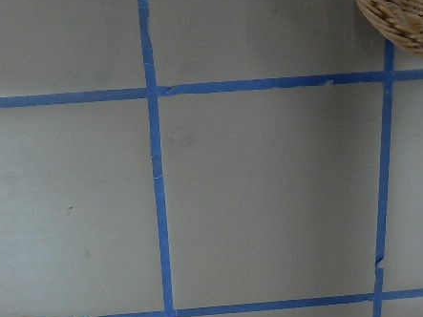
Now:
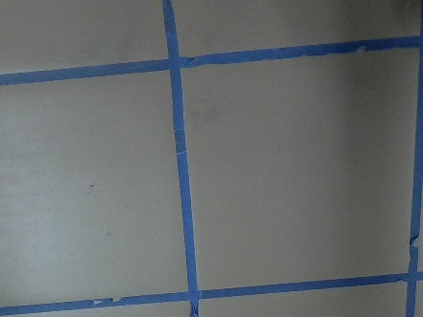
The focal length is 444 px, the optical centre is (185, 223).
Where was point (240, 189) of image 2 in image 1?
[214, 212]
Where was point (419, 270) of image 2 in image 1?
[384, 290]
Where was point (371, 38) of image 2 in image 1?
[339, 72]
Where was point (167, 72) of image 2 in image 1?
[145, 100]
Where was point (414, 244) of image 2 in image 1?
[380, 266]
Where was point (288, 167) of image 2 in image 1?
[261, 192]
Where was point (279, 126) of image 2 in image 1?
[251, 153]
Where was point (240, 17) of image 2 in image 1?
[215, 50]
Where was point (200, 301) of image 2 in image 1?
out of view
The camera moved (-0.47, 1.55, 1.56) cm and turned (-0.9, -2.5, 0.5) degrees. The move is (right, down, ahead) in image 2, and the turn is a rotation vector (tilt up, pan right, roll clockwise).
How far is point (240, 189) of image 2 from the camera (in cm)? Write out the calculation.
Same point in image 1: (214, 212)
Lens distortion: small
With the camera's turn undone = (214, 212) rotated by (0.9, 2.5, -0.5) degrees = (233, 205)
Parallax in y = 205 − 189 = 16 px
Pixels from centre = 205 − 223 = -18 px
Depth = (focal length × move down − pixels from centre × move ahead) ÷ parallax = (444 × 1.55 − (-18) × 1.56) ÷ 16 = (688.2 − (-28.08)) ÷ 16 = 716.28 ÷ 16 = 44.8 cm
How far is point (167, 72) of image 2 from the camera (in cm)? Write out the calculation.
Same point in image 1: (145, 100)
Lens distortion: small
With the camera's turn undone = (145, 100) rotated by (0.9, 2.5, -0.5) degrees = (163, 93)
Parallax in y = 93 − 72 = 21 px
Pixels from centre = 93 − 223 = -130 px
Depth = (focal length × move down − pixels from centre × move ahead) ÷ parallax = (444 × 1.55 − (-130) × 1.56) ÷ 21 = (688.2 − (-202.8)) ÷ 21 = 891 ÷ 21 = 42.4 cm
